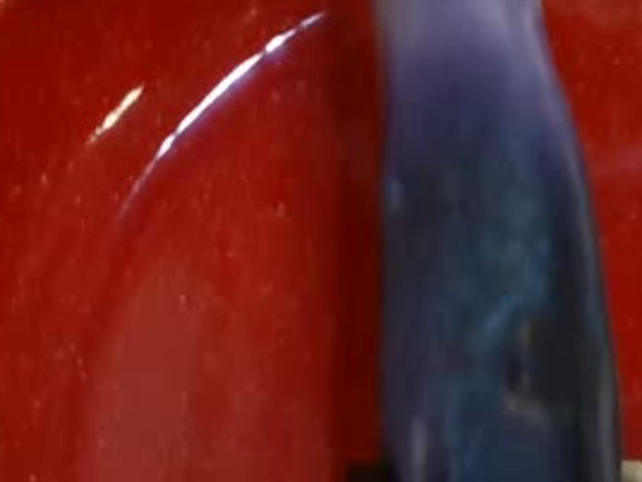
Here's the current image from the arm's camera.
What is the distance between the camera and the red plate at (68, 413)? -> 23.3 centimeters
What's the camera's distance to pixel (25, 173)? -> 23.9 centimeters
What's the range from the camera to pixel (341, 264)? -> 24.1 centimeters
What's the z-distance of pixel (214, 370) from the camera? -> 23.6 centimeters
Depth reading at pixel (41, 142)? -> 24.1 centimeters
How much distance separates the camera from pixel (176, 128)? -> 24.9 centimeters
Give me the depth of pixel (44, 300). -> 23.8 centimeters
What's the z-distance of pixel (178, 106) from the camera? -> 25.0 centimeters
